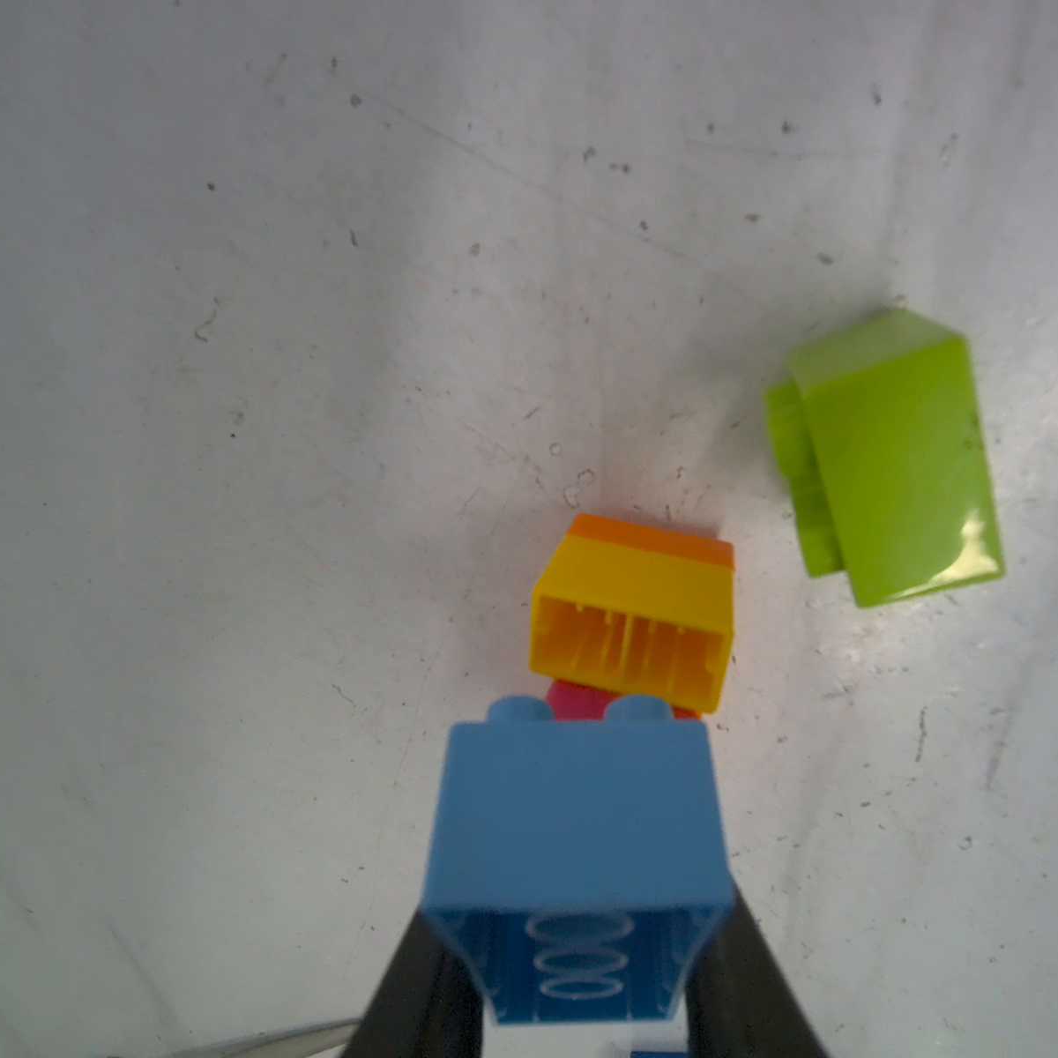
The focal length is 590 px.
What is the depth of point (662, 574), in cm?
10.5
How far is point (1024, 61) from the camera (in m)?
0.079
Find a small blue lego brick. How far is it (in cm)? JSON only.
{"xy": [606, 780], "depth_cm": 6.4}
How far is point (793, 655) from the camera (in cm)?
12.1
